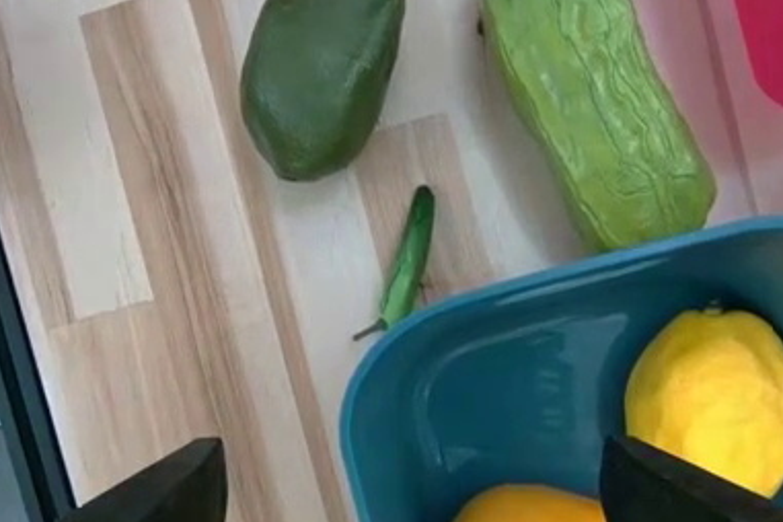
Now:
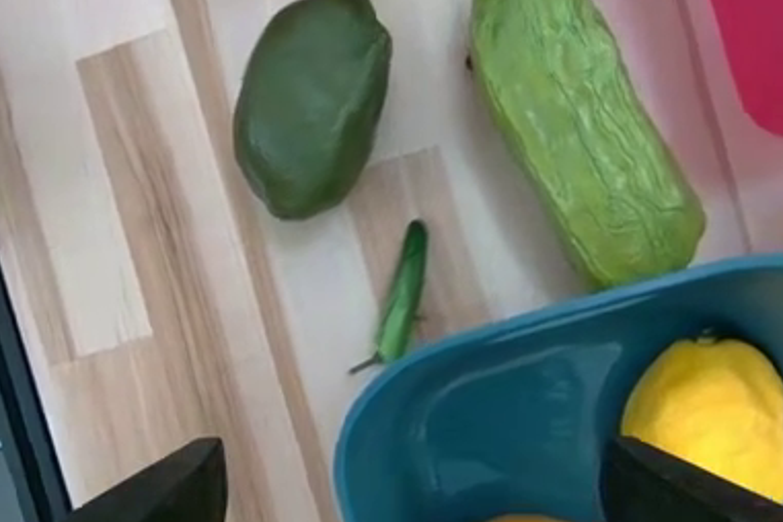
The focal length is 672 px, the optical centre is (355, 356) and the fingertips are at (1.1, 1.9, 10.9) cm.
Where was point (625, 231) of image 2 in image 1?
[636, 197]
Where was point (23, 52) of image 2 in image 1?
[25, 6]
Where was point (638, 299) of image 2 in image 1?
[646, 262]
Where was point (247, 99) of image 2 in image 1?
[256, 54]
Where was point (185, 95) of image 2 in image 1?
[191, 51]
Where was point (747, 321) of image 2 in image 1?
[754, 292]
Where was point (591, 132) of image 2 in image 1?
[604, 96]
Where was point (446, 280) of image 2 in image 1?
[452, 247]
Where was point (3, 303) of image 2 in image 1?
[0, 264]
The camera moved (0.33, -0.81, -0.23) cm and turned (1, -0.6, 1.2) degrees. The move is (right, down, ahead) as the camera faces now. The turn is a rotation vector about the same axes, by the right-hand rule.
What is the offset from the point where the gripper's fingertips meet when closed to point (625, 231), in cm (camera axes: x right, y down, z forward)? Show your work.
In image 1: (636, 197)
Lens distortion: small
Corrected for the turn = (636, 197) rotated by (-1, 0.6, -1.2) degrees = (640, 203)
Parallax in y = 203 - 231 = -28 px
Pixels from centre = 203 - 356 = -153 px
Depth = (focal length * move down - pixels from centre * move ahead) / parallax = (672 * (-0.81) - (-153) * (-0.23)) / (-28) = (-544.32 - 35.19) / (-28) = -579.51 / (-28) = 20.7 cm
Right of the camera = (x - centre x) * depth / focal length = (625 - 355) * 20.7 / 672 = 8.3 cm
Down from the camera = (y - centre y) * depth / focal length = (231 - 356) * 20.7 / 672 = -3.9 cm
Offset = (right, down, depth) - fingertips = (8.3, -3.9, 20.7) - (1.1, 1.9, 10.9) = (7.2, -5.8, 9.8) cm
Between the fingers? no
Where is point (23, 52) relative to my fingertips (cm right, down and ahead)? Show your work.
In image 1: (25, 6)
Lens distortion: small
Corrected for the turn = (25, 6) rotated by (-1, 0.6, -1.2) degrees = (30, 29)
Parallax in y = 29 - 52 = -23 px
Pixels from centre = 29 - 356 = -327 px
Depth = (focal length * move down - pixels from centre * move ahead) / parallax = (672 * (-0.81) - (-327) * (-0.23)) / (-23) = (-544.32 - 75.21) / (-23) = -619.53 / (-23) = 26.9 cm
Right of the camera ≈ -13.5 cm
Down from the camera ≈ -12.4 cm
Offset = (right, down, depth) - fingertips = (-13.5, -12.4, 26.9) - (1.1, 1.9, 10.9) = (-14.6, -14.3, 16.0) cm
Between the fingers? no
